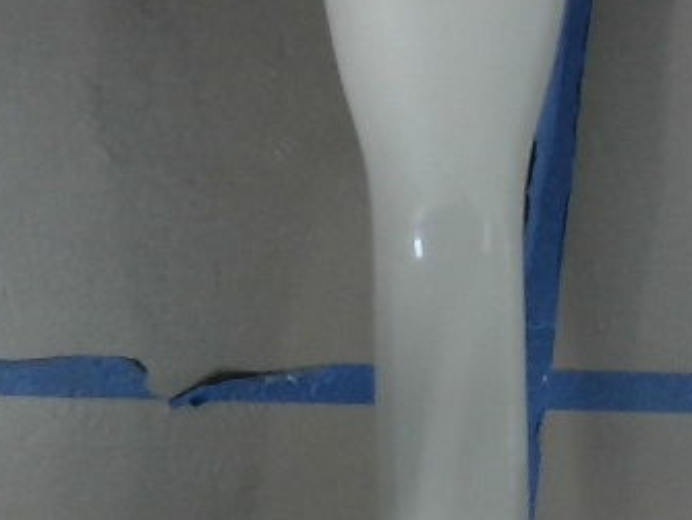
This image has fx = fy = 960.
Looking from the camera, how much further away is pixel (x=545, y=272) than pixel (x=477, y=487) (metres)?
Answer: Around 0.058 m, I think.
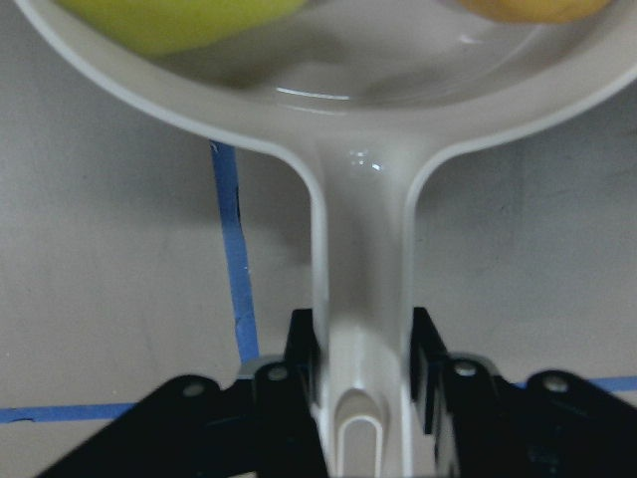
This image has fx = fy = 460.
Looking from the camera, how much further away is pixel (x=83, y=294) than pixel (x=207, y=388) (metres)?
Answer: Around 0.115 m, I think.
